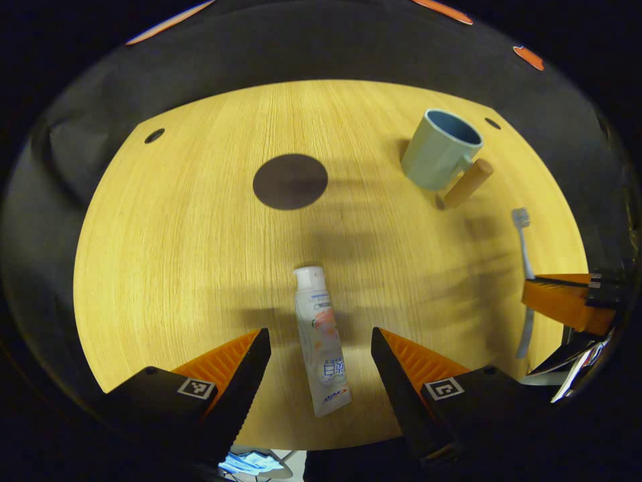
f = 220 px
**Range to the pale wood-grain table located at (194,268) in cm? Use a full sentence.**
The camera sees the pale wood-grain table located at (194,268) at a depth of 18.1 cm.

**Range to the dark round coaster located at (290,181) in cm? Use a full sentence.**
The camera sees the dark round coaster located at (290,181) at a depth of 21.9 cm.

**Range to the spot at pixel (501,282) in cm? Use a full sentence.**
The camera sees the spot at pixel (501,282) at a depth of 18.6 cm.

